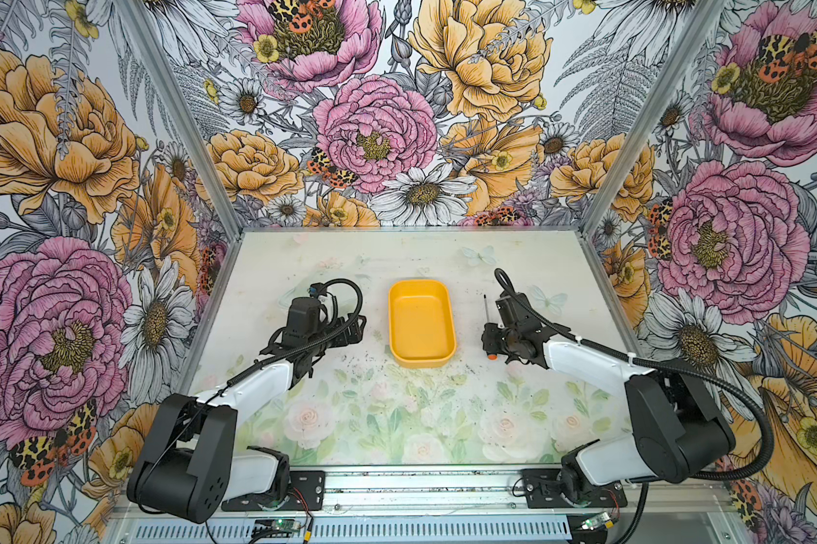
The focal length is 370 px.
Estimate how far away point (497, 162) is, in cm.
108.6
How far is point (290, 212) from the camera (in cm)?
123.7
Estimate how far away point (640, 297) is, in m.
1.018
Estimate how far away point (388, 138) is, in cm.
103.0
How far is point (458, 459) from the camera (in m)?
0.797
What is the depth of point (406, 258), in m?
1.165
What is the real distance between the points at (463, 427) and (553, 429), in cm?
20.2
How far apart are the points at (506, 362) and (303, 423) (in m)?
0.473
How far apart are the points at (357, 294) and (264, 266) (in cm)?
52.5
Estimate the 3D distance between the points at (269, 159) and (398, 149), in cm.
37.6
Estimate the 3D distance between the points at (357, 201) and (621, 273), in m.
0.837
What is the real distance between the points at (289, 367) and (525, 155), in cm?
85.7
